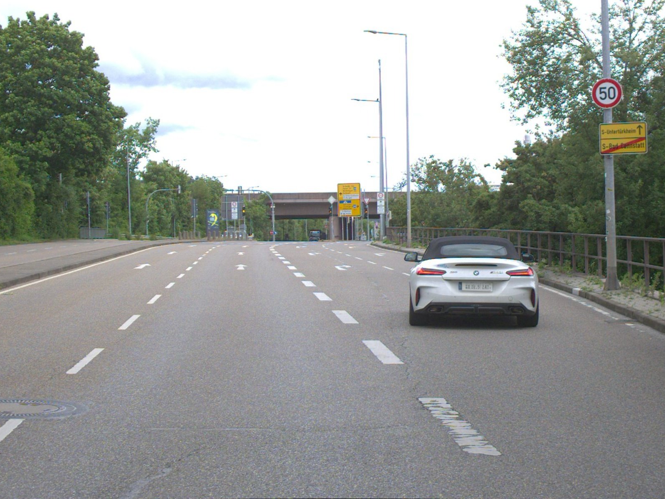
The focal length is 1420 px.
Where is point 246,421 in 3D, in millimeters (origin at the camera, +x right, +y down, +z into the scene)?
(-657, 1300, 10852)

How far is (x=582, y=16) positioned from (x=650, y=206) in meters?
5.49

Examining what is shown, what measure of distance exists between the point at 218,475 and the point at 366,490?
0.96 meters

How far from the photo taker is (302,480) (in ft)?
27.7

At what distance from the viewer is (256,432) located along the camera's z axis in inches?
406

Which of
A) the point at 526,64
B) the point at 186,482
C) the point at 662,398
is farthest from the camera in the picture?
the point at 526,64

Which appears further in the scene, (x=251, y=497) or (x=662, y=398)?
(x=662, y=398)

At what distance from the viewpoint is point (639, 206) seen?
3475cm

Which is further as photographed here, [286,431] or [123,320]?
[123,320]

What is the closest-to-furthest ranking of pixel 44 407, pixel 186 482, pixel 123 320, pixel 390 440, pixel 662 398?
pixel 186 482 < pixel 390 440 < pixel 44 407 < pixel 662 398 < pixel 123 320

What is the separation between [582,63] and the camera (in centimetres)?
3949

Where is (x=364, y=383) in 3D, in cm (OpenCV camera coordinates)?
(30, 126, 1349)

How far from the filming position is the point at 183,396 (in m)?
12.2

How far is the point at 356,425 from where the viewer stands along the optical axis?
10647 millimetres

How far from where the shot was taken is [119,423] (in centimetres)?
1076

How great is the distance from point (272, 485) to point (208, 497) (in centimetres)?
52

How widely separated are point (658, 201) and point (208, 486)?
28618mm

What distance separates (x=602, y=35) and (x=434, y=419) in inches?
1150

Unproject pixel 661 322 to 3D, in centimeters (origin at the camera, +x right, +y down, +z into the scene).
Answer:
(480, 105, 2082)

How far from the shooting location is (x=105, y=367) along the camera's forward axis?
14651 mm

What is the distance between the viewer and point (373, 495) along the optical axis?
7.95 meters

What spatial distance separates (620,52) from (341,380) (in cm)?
2494

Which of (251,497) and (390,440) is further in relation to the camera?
(390,440)
